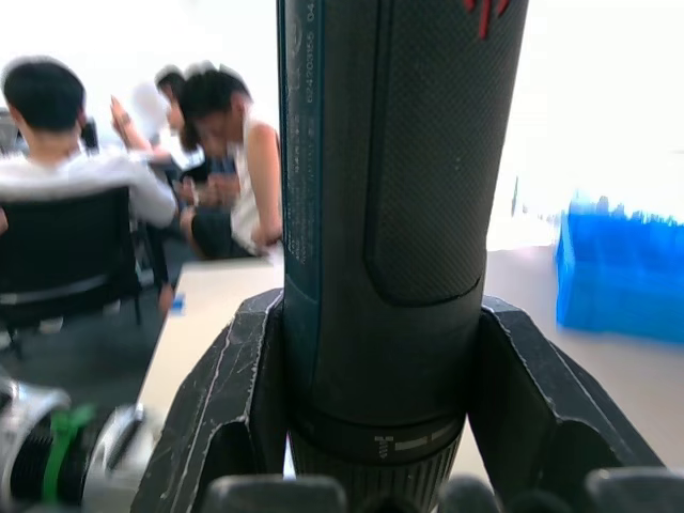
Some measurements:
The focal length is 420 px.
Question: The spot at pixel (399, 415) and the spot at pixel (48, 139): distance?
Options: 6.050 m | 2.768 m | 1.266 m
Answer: 1.266 m

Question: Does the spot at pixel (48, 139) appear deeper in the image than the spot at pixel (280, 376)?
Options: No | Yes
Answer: Yes

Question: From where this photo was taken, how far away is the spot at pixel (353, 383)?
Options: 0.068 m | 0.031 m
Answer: 0.068 m

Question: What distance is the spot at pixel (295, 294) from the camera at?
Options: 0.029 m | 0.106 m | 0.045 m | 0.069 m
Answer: 0.069 m

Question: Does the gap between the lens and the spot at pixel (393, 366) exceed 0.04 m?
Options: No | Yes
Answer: Yes

